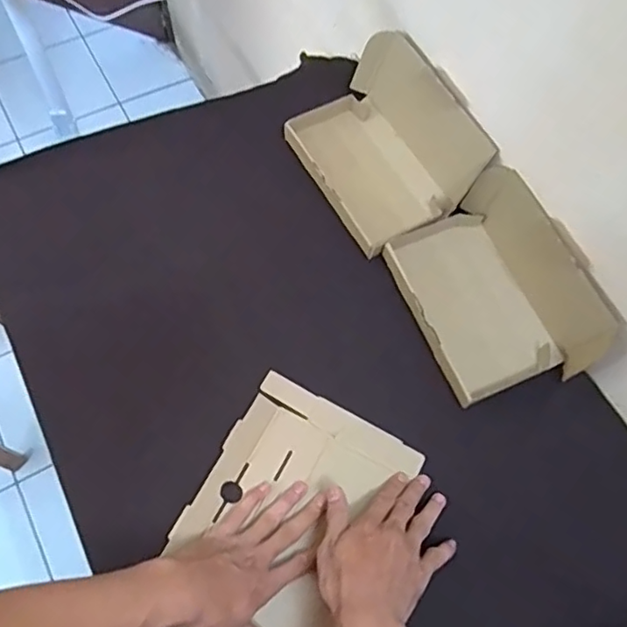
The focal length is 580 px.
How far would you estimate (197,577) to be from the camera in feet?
1.533

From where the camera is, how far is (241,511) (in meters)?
0.563

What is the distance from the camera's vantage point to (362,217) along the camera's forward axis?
0.700m

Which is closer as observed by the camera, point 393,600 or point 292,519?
point 393,600

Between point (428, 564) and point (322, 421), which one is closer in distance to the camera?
point (428, 564)

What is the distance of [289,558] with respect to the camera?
21.38 inches

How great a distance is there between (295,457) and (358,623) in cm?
18.9

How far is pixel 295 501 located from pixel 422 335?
0.756 feet

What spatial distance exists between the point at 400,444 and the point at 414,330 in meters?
0.132

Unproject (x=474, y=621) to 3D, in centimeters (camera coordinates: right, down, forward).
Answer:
(15.4, 29.5, 56.0)

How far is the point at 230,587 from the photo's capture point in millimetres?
486

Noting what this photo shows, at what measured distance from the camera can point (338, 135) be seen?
749mm

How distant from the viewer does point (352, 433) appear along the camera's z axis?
1.998ft

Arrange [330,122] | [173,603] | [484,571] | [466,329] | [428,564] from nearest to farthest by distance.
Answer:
[173,603]
[428,564]
[484,571]
[466,329]
[330,122]

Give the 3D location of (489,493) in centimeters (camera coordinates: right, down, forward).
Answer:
(19.1, 19.6, 63.6)

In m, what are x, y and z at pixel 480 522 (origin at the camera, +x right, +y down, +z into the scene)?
(0.177, 0.221, 0.618)

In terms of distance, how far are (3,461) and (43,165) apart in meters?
0.868

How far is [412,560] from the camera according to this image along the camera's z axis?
1.658 ft

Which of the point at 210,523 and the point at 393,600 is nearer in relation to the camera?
the point at 393,600

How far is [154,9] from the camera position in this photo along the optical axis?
5.791 feet

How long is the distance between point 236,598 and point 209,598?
0.029 m

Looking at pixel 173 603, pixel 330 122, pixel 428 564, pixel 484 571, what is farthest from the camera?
pixel 330 122

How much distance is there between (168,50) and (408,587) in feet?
5.848
